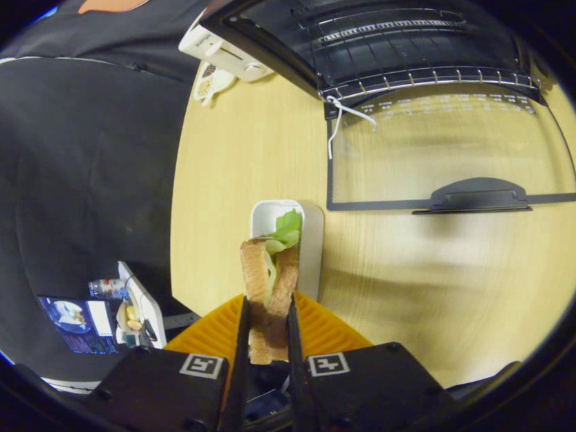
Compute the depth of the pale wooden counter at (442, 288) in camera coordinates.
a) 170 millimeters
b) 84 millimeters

a

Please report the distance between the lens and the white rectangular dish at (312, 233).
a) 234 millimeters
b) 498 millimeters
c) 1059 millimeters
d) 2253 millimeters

a

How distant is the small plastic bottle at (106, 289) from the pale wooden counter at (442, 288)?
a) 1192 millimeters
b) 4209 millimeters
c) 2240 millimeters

a

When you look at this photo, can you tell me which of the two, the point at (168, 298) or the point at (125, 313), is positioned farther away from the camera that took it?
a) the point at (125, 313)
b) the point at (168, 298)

b

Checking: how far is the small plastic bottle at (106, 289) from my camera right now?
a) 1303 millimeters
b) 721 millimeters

b

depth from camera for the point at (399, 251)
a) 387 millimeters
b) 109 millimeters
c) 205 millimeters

c

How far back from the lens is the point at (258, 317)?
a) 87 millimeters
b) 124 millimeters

b

